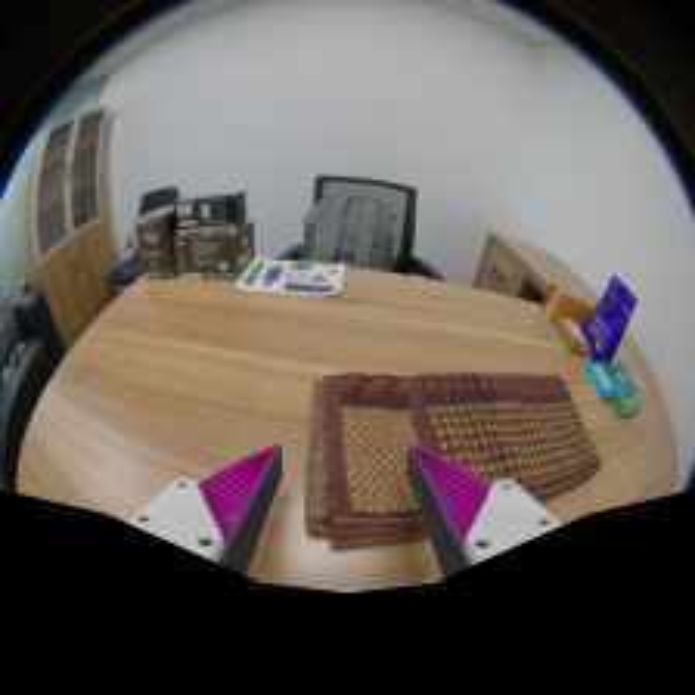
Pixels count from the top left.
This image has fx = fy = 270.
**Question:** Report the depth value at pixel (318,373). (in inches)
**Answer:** 12.9 inches, roughly.

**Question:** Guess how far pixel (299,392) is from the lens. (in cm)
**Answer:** That's 30.1 centimeters.

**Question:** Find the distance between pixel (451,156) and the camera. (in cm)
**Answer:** It's roughly 118.8 centimeters from the lens.

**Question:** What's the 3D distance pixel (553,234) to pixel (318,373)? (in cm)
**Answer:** Around 163.5 centimeters, point to point.

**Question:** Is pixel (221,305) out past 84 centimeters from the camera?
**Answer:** nope

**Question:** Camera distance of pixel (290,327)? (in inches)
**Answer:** Roughly 15.3 inches from the viewpoint.

